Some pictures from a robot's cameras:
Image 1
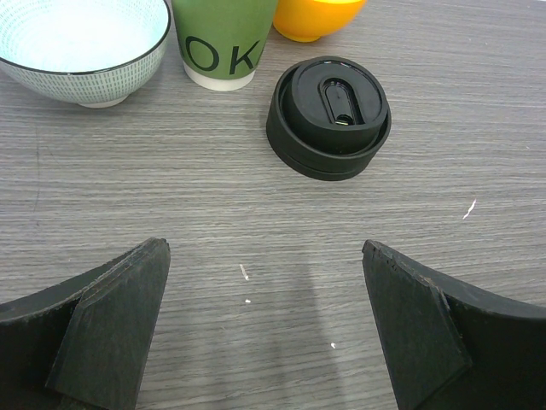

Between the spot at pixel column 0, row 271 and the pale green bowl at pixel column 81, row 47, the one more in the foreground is the spot at pixel column 0, row 271.
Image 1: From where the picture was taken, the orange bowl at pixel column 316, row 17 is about 27.6cm away.
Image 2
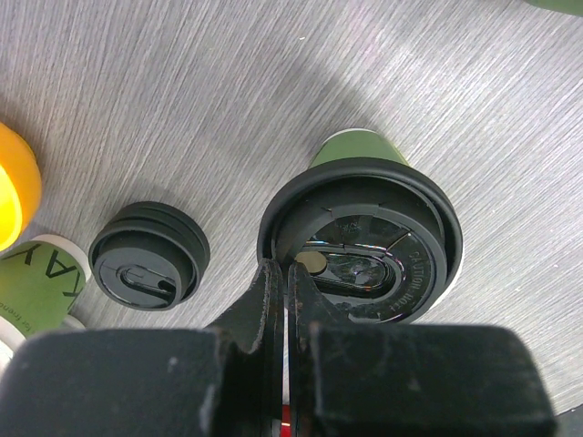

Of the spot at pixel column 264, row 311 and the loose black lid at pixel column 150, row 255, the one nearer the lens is the spot at pixel column 264, row 311.
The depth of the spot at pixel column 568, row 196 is 25.6cm.
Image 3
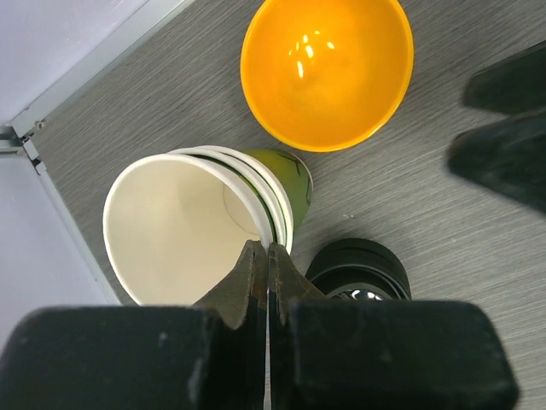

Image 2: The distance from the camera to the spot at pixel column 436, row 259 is 14.1cm.
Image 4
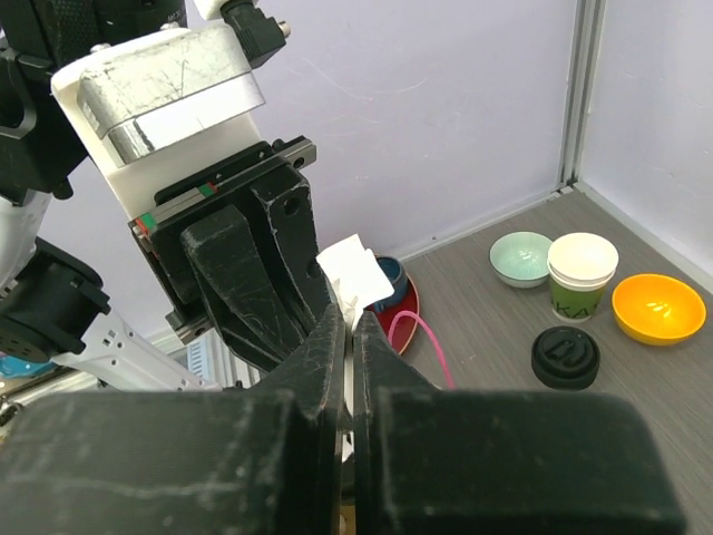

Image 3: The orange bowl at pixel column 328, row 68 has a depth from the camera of 25.2cm.
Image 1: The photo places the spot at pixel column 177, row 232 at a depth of 20.8cm.
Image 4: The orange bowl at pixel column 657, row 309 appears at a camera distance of 62.6cm.
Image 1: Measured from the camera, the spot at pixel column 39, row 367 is 6.6cm away.
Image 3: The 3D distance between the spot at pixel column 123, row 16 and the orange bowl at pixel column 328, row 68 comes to 21.6cm.
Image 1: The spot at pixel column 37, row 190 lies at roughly 20.5cm from the camera.
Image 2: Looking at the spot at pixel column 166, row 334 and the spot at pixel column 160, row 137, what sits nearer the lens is the spot at pixel column 166, row 334.
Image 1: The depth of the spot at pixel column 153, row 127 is 24.3cm.
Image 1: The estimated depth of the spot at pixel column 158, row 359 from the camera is 17.3cm.
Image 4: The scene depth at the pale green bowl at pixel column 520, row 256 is 74.9cm.
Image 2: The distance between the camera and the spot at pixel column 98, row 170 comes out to 28.2cm.
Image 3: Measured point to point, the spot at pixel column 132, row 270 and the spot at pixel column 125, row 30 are 26.6cm apart.
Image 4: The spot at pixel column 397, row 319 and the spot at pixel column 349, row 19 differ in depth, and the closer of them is the spot at pixel column 349, row 19.
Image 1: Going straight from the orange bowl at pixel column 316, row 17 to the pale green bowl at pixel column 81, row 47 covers 18.1cm.
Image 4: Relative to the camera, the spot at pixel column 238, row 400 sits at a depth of 3.4cm.
